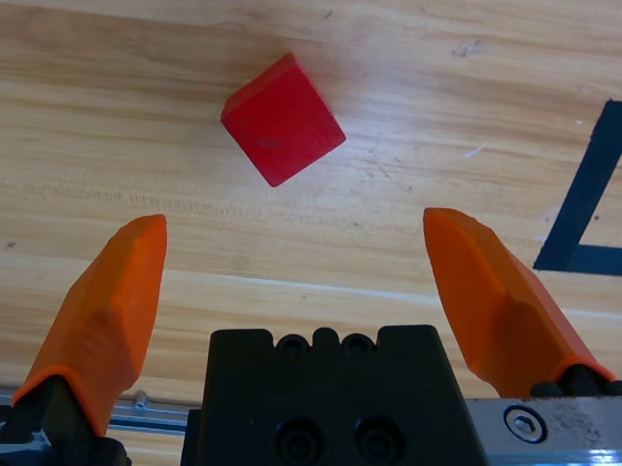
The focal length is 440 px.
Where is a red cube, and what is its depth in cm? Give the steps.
Position in the image: (283, 121)
Endpoints: (241, 148), (320, 95)
Size in pixels = sqrt((320 - 241)**2 + (148 - 95)**2) = 95 px
Physical size ~ 4.0 cm
Distance from the camera = focal length * physical size / size in pixels = 440 * 4.0 / 95 = 18.5 cm
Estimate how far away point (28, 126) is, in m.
0.23
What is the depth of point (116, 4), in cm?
20.2
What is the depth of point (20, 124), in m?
0.23
